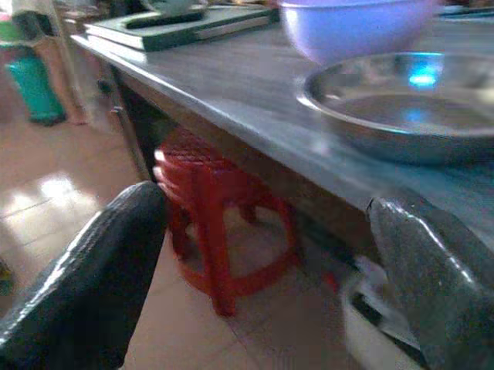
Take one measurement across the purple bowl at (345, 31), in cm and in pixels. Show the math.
True size ≈ 11.5 cm
Edges: (285, 31), (419, 31)
Size in the image = 419 − 285 = 134 px
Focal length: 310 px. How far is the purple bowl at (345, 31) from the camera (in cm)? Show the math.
Distance from the camera = focal length × true size ÷ size in the image = 310 × 11.5 ÷ 134 = 26.6 cm
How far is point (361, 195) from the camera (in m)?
0.155
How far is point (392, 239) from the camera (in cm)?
8.4
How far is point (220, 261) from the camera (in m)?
0.750
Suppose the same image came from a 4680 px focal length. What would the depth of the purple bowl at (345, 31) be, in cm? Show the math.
Distance from the camera = focal length × true size ÷ size in the image = 4680 × 11.5 ÷ 134 = 401.6 cm
